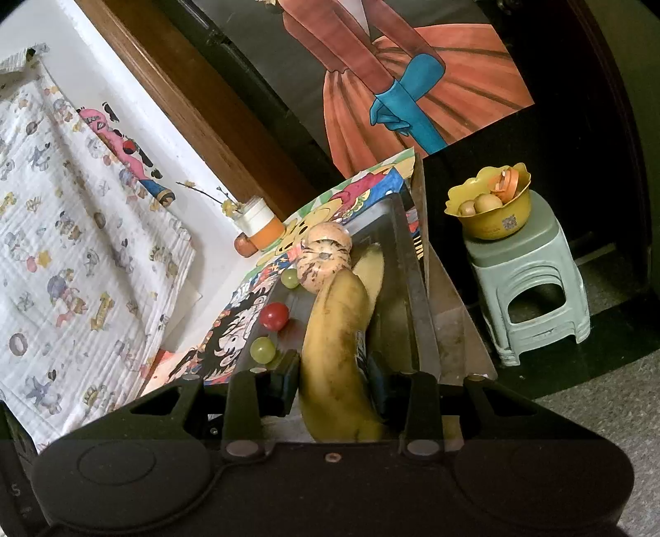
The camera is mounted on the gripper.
z offset the point at [106, 109] from the point at [434, 518] (centimeters) = 48.8
range delta the point at [440, 218] minus the point at [507, 327] (centimeters) = 19.1
lens-to-point at [390, 119] distance (centimeters) = 72.3
the point at [316, 41] z distance from camera (centimeters) = 61.9
distance camera to the point at [456, 58] (centimeters) = 57.2
true distance the point at [440, 218] to the point at [456, 58] (centimeters) = 46.7
